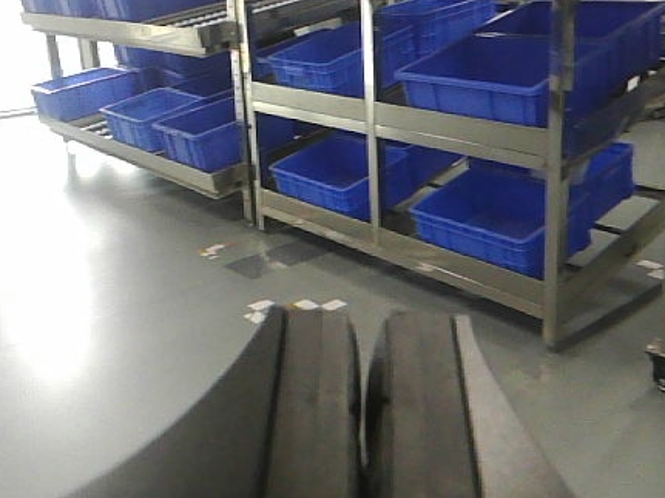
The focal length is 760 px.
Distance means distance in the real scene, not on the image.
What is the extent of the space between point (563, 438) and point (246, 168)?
5.164ft

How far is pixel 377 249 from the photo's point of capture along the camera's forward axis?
2.32 metres

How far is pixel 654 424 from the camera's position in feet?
5.34

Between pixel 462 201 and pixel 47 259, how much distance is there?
1.46 metres

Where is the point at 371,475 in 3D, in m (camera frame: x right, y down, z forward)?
(0.004, 0.023, 0.079)

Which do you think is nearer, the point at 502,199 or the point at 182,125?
the point at 502,199

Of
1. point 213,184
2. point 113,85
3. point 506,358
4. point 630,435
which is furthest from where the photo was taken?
point 113,85

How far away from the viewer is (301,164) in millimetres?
2668

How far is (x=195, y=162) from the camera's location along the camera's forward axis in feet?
9.34

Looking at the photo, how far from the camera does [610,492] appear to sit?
4.727ft

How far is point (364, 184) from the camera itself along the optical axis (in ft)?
7.80

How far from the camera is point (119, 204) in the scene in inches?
126.82

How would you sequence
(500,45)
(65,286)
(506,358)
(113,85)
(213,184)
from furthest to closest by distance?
(113,85)
(213,184)
(65,286)
(500,45)
(506,358)

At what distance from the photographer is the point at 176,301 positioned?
91.15 inches

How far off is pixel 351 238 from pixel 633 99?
0.92 meters

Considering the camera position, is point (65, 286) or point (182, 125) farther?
point (182, 125)

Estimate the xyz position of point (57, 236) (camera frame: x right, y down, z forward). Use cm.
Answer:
(-103.7, -4.8, 289.3)

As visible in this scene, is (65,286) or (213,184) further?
(213,184)

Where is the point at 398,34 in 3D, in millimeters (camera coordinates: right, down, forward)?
(203, -663, 2310)

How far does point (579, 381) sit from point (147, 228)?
5.784 ft

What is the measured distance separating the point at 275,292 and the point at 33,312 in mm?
721

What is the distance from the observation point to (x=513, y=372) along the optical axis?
1.84 meters

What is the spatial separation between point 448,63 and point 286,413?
7.137 feet
